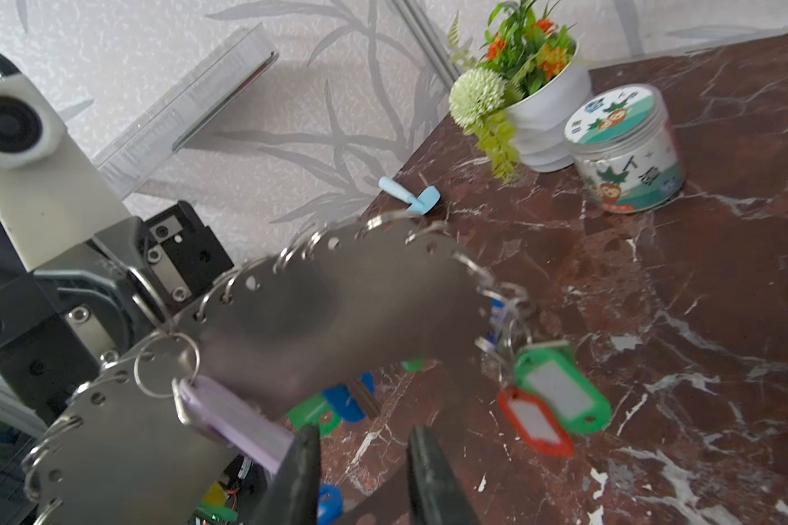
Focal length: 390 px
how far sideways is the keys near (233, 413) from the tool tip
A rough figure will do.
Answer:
3 centimetres left.
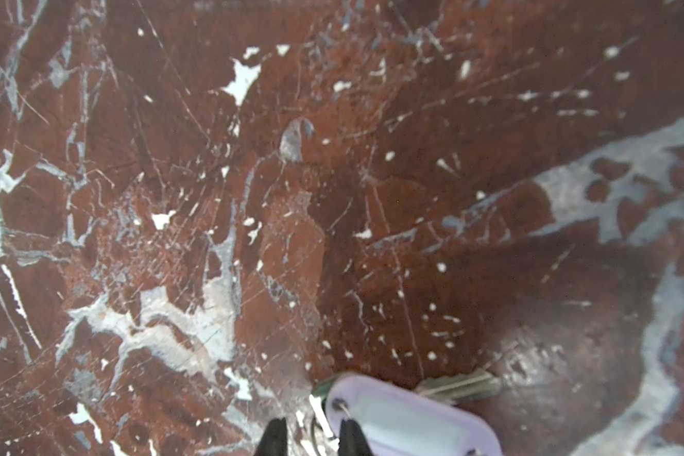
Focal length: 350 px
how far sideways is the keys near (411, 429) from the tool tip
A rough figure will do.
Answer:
3 centimetres right.
